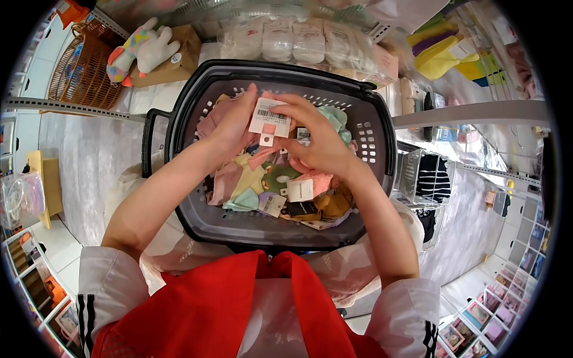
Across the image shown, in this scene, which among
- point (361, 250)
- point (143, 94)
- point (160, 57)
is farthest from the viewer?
point (143, 94)

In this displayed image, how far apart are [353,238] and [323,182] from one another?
158mm

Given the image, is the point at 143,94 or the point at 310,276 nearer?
the point at 310,276

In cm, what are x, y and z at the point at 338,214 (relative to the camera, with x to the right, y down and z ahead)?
(15.0, 8.5, 42.0)

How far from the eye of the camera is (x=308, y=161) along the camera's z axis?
23.3 cm

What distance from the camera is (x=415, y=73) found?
1.725ft

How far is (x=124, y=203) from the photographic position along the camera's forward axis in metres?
0.185

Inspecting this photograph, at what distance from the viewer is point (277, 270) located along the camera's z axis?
28.5 cm

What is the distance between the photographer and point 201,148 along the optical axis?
22.1cm

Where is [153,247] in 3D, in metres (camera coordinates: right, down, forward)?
(-0.218, 0.122, 0.258)

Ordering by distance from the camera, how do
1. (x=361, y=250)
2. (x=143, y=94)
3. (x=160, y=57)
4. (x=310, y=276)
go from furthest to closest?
(x=143, y=94), (x=160, y=57), (x=361, y=250), (x=310, y=276)

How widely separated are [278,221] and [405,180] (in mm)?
658

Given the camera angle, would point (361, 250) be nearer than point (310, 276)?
No

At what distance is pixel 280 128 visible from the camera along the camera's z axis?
24.8 centimetres

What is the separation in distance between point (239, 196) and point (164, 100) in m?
0.472

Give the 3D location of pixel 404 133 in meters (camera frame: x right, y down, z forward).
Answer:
(0.520, -0.186, 0.595)

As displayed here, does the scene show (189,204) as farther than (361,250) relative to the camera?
Yes

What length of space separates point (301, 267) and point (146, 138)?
383 millimetres

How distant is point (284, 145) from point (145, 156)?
0.990ft

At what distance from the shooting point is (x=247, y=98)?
0.229 m

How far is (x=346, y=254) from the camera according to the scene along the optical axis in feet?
1.081

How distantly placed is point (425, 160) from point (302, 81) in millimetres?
668

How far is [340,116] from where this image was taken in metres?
0.435
